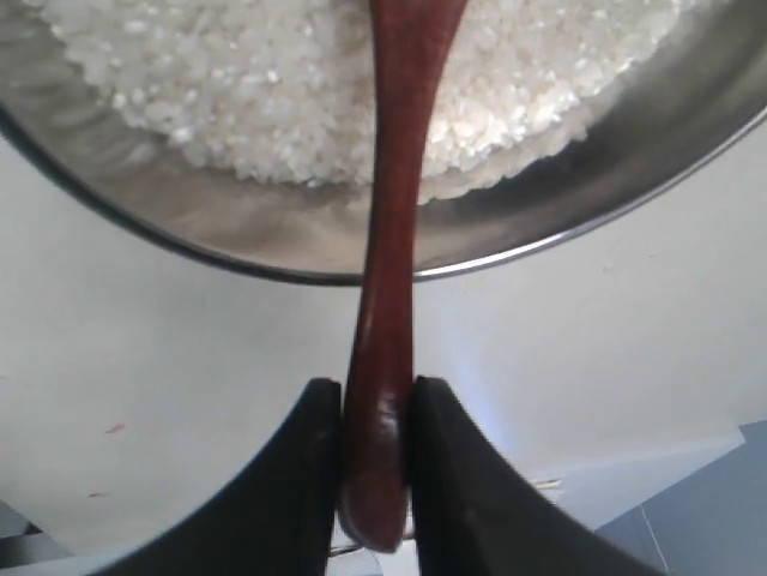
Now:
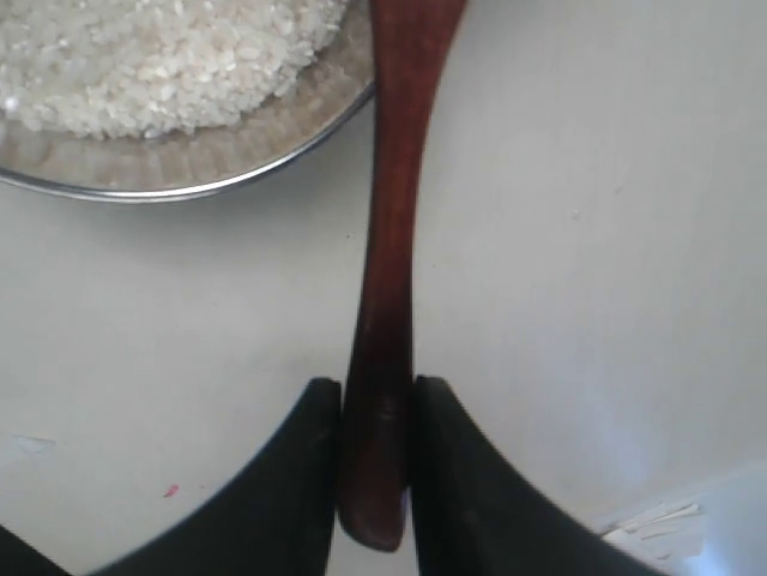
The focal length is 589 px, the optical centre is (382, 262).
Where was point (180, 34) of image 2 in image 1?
hidden
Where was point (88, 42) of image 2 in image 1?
[302, 81]
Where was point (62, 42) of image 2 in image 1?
[271, 75]
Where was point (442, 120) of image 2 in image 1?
hidden
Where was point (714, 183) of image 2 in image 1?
[727, 266]
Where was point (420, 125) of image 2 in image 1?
moved
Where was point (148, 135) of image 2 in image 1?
[311, 184]
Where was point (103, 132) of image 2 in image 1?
[269, 177]
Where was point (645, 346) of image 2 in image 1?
[594, 372]
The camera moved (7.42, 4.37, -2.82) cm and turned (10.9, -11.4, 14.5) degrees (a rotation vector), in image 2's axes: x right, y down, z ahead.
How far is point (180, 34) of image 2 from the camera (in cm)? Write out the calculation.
Same point in image 1: hidden, so can't triangulate
Depth ≈ 15.4 cm
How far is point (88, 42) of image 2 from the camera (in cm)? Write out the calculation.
Same point in image 1: (302, 81)
Lens distortion: small
With the camera's turn undone = (302, 81) rotated by (-10.9, 11.4, -14.5) degrees = (393, 209)
Disparity in x = 393 − 88 = 305 px
Pixels from centre = 393 − 382 = 11 px
Depth = (focal length × move right − pixels from centre × move ahead) ÷ disparity = (589 × 7.42 − 11 × (-2.82)) ÷ 305 = (4370.38 − (-31.02)) ÷ 305 = 4401.4 ÷ 305 = 14.4 cm
